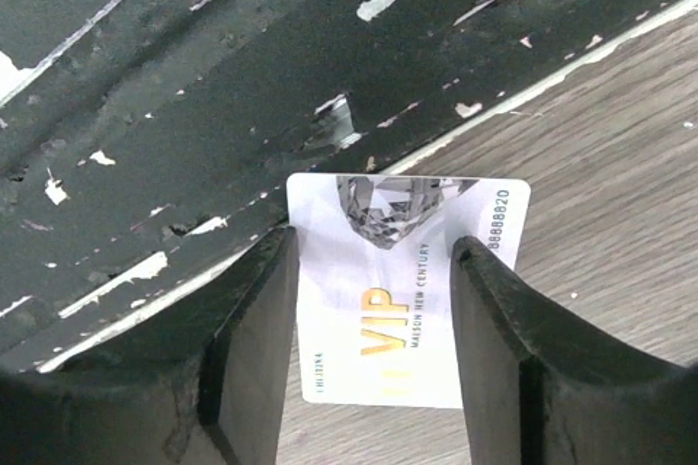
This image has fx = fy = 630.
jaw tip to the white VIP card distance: 0.3 in.
